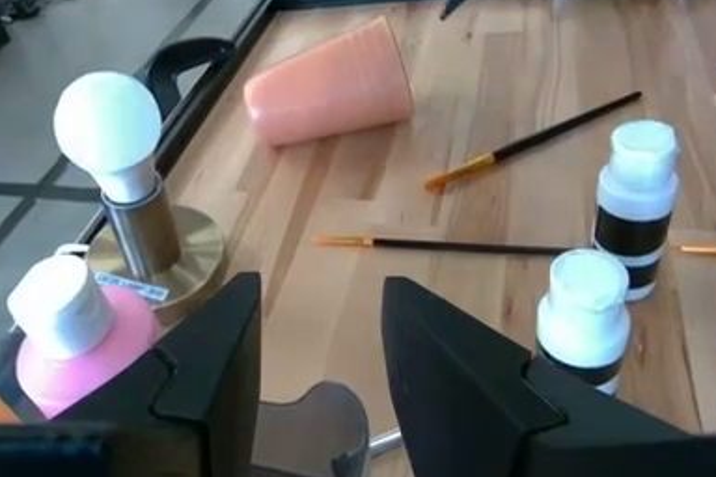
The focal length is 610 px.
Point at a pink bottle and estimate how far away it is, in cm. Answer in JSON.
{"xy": [90, 325], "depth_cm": 19.6}
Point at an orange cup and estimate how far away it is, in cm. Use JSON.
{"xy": [334, 92], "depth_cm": 46.6}
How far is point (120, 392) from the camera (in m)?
0.065
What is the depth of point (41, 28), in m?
3.493
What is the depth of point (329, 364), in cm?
34.2
